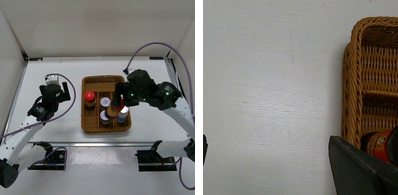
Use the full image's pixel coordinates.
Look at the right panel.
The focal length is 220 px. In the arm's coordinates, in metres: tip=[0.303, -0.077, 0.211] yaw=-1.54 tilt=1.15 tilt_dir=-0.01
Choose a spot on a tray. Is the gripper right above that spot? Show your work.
Tray: pixel (351, 73)
Spot straight below the gripper: (260, 160)
Error right in the picture ≈ 0.128 m
Error up in the picture ≈ 0.119 m
Picture right, in the arm's axes = (cos(yaw), sin(yaw)) = (cos(-1.54), sin(-1.54)) = (0.031, -1.000)
Picture up, in the arm's axes = (-sin(yaw), cos(yaw)) = (1.000, 0.031)
Move = error right · picture right + error up · picture up = 0.128 · (0.031, -1.000) + 0.119 · (1.000, 0.031) = (0.123, -0.124) m
New position = tip + move = (0.303, -0.077) + (0.123, -0.124) = (0.426, -0.201) m
Length of the move = √(0.123² + (-0.124)²) = 0.175 m
Lined up (within 0.02 m)? 0.175 ≥ 0.02, so no
